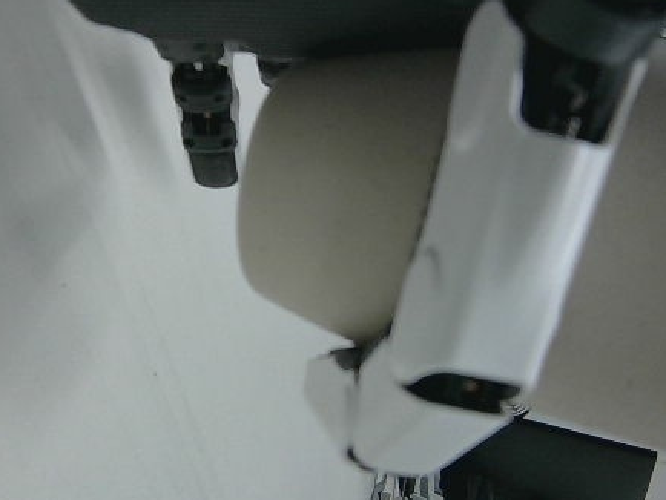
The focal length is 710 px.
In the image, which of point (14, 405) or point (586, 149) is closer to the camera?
point (586, 149)

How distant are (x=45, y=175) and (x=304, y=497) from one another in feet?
1.274

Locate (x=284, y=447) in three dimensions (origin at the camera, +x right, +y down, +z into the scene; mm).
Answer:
(-34, 138, 499)

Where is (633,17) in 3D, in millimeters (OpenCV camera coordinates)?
(29, -22, 70)

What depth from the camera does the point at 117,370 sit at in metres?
0.288

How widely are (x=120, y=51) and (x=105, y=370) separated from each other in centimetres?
12.8

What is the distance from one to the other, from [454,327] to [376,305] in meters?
0.025

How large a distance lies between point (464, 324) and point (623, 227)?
0.083 ft

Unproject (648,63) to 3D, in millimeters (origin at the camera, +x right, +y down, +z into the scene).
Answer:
(43, -26, 100)

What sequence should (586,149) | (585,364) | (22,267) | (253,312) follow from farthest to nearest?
(253,312), (22,267), (585,364), (586,149)

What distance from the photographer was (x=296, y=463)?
529 millimetres

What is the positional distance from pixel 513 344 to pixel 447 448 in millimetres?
22

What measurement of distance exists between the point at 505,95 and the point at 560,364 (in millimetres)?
40

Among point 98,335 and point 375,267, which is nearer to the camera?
point 375,267

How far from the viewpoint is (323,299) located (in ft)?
0.369

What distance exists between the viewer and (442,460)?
0.335 feet

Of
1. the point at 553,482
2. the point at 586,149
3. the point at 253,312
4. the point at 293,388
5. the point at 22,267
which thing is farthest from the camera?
the point at 553,482

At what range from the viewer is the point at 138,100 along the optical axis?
0.292 m

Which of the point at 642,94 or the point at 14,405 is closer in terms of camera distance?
the point at 642,94

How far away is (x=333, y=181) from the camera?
105mm

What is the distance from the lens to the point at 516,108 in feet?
0.250

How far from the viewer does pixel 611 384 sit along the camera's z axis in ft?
0.322

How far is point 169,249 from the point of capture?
32.4cm
